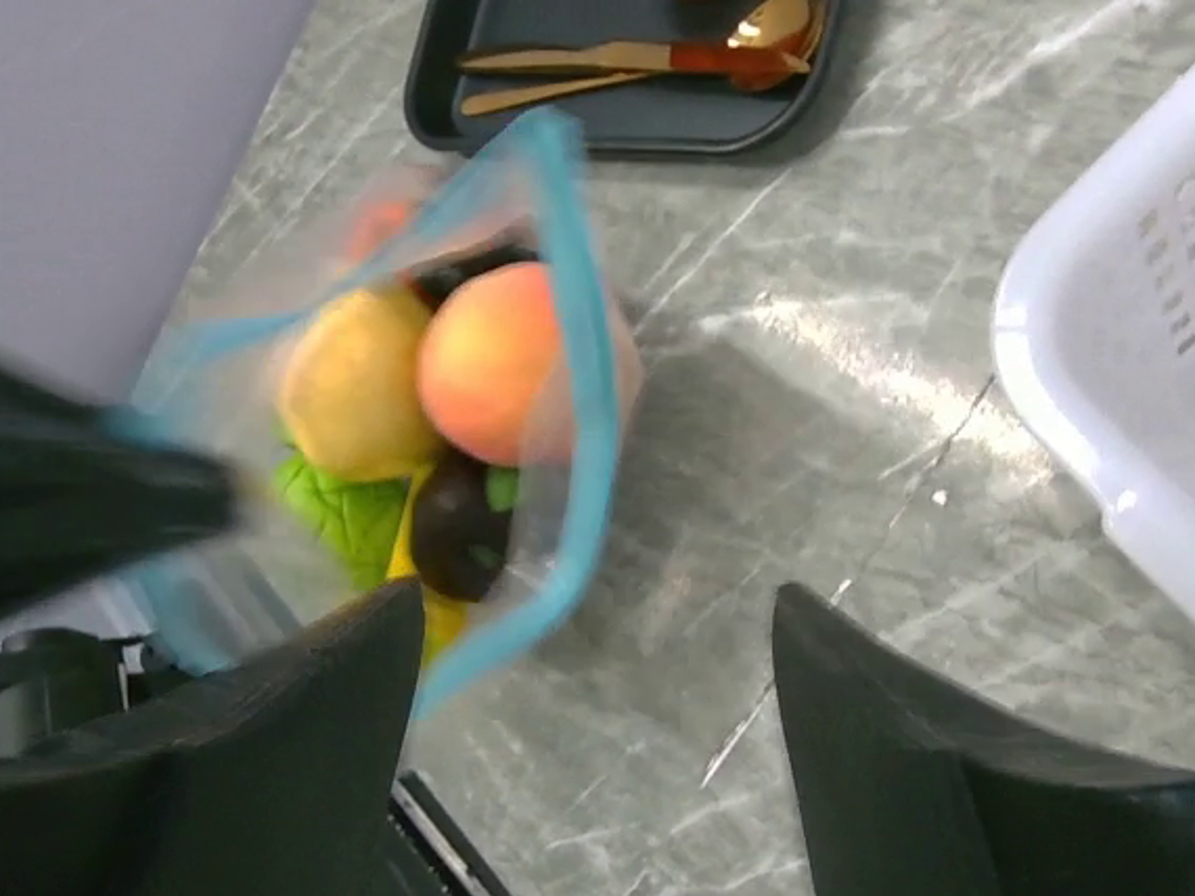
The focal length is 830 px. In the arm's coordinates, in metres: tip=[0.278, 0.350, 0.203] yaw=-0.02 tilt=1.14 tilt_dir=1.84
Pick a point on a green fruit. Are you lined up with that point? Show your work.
Green fruit: at (350, 513)
Where the gripper would land if lowered vertically: (879, 623)
Gap right in the image ≈ -0.216 m
Gap up in the image ≈ 0.051 m
Image right, in the arm's axes = (cos(yaw), sin(yaw)) = (cos(-0.02), sin(-0.02)) = (1.000, -0.020)
Image up, in the arm's axes = (-sin(yaw), cos(yaw)) = (0.020, 1.000)
Move = gap right * image right + gap up * image up = -0.216 * (1.000, -0.020) + 0.051 * (0.020, 1.000) = (-0.215, 0.055) m
Target = tip + move = (0.278, 0.350) + (-0.215, 0.055) = (0.063, 0.405) m
Length of the move = sqrt((-0.215)^2 + 0.055^2) = 0.222 m
Lined up (within 0.02 m)? 0.222 >= 0.02, so no
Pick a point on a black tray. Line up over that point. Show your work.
Black tray: at (668, 114)
Where the gripper would land if lowered vertically: (879, 623)
Gap right in the image ≈ -0.080 m
Gap up in the image ≈ 0.234 m
Image right, in the arm's axes = (cos(yaw), sin(yaw)) = (cos(-0.02), sin(-0.02)) = (1.000, -0.020)
Image up, in the arm's axes = (-sin(yaw), cos(yaw)) = (0.020, 1.000)
Move = gap right * image right + gap up * image up = -0.080 * (1.000, -0.020) + 0.234 * (0.020, 1.000) = (-0.075, 0.236) m
Target = tip + move = (0.278, 0.350) + (-0.075, 0.236) = (0.203, 0.586) m
Length of the move = sqrt((-0.075)^2 + 0.236^2) = 0.248 m
Lined up before the move (within 0.02 m)? 0.248 >= 0.02, so no
